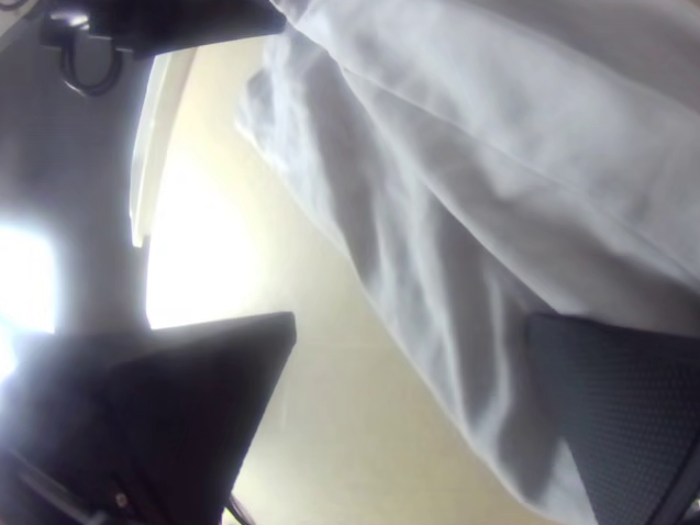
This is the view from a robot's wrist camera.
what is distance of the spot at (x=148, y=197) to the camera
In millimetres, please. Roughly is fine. 536
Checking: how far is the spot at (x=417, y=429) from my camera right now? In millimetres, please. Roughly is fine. 172
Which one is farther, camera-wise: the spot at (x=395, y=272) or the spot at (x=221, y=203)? spot at (x=221, y=203)
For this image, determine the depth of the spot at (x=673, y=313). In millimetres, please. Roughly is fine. 83
